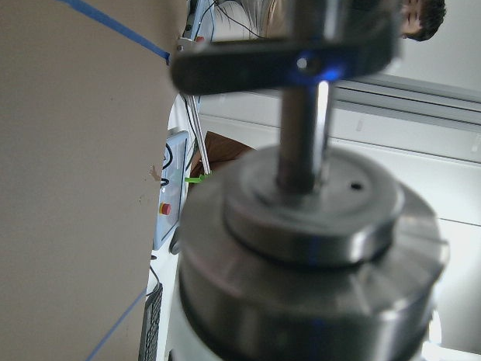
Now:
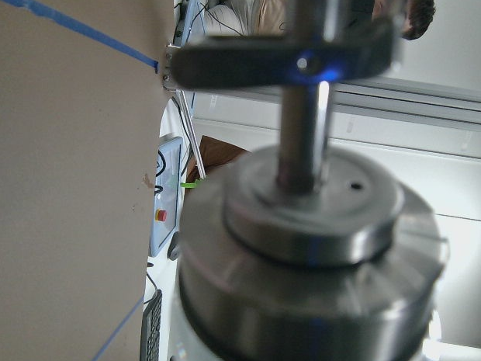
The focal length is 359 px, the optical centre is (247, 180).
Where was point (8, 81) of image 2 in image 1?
[24, 65]
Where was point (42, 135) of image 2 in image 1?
[55, 121]
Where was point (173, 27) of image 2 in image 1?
[184, 20]
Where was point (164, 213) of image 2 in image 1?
[168, 206]
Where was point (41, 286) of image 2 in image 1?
[48, 272]
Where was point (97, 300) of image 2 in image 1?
[101, 290]
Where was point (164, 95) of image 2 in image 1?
[173, 87]
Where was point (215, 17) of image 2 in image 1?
[224, 12]
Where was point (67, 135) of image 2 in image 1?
[79, 122]
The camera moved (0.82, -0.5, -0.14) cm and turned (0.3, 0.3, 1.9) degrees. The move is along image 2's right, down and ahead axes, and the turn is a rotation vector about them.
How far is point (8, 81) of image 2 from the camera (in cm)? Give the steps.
Same point in image 1: (24, 65)
Lens distortion: small
Corrected for the turn = (24, 65) rotated by (-0.3, -0.3, -1.9) degrees = (18, 74)
Parallax in x = 18 - 8 = 10 px
Pixels from centre = 18 - 247 = -229 px
Depth = (focal length * move right - pixels from centre * move ahead) / parallax = (359 * 0.82 - (-229) * (-0.14)) / 10 = (294.38 - 32.06) / 10 = 262.32 / 10 = 26.2 cm
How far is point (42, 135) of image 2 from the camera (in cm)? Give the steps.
Same point in image 1: (55, 121)
Lens distortion: small
Corrected for the turn = (55, 121) rotated by (-0.3, -0.3, -1.9) degrees = (51, 129)
Parallax in x = 51 - 42 = 9 px, too small to triangulate
Depth by eye ~ 29.9 cm
